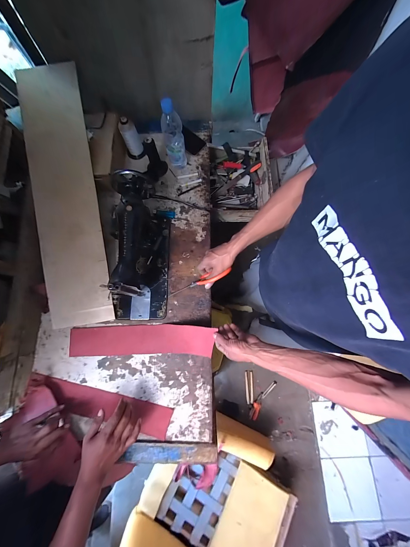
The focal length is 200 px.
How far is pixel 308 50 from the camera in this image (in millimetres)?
595

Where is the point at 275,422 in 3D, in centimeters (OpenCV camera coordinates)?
(42.7, 90.2, 122.8)

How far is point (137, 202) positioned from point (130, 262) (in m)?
0.18

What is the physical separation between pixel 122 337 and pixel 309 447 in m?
1.32

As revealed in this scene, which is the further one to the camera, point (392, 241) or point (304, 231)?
point (304, 231)

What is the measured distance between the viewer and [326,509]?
1.14 meters

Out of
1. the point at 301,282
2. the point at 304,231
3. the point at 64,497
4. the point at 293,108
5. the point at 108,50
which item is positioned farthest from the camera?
the point at 293,108

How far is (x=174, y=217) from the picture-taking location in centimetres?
73.0

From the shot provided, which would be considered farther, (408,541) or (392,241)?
(408,541)

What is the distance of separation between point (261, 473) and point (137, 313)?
1099 millimetres

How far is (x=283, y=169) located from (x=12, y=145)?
4.512 feet

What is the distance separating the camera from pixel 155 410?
1.983ft

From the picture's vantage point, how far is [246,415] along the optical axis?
3.961 ft

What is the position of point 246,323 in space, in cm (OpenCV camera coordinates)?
(25.8, 31.0, 124.5)

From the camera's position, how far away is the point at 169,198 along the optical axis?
738mm

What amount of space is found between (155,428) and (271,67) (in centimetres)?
132.0

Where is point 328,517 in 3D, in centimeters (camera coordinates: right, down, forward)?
(67.4, 132.5, 112.1)

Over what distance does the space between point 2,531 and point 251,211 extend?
1.17m

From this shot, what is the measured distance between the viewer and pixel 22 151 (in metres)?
0.73

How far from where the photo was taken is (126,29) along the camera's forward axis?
1.923 feet

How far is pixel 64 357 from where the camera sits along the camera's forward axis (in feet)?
2.10

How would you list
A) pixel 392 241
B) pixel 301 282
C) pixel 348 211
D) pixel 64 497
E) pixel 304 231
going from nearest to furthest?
pixel 392 241, pixel 348 211, pixel 304 231, pixel 301 282, pixel 64 497
